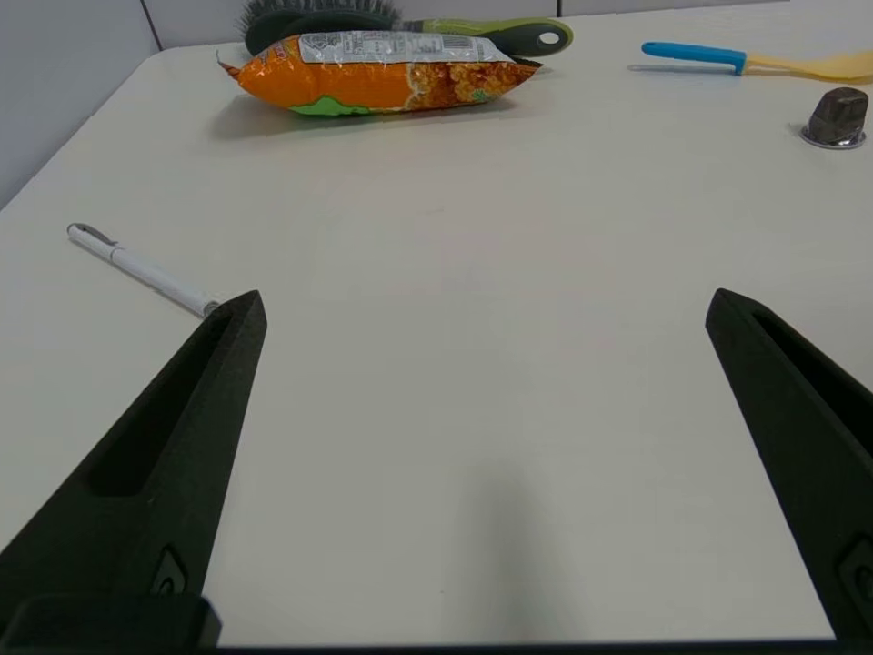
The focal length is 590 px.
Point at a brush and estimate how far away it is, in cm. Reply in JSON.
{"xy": [524, 39], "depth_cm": 44.8}
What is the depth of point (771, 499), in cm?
19.1
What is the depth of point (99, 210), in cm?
36.3
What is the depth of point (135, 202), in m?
0.369
